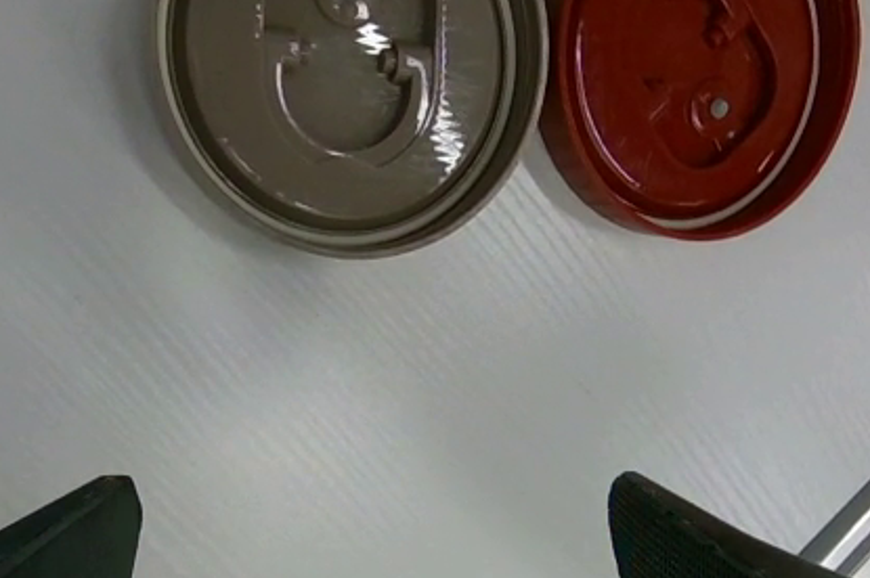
<question>If you ran np.flipud on the photo, which side would the red lid at [701, 1] appear on, right or left?</question>
<answer>right</answer>
<question>In pixel coordinates, is x of the taupe lid at [353, 38] minus x of the red lid at [701, 1] negative or positive?</question>
<answer>negative</answer>
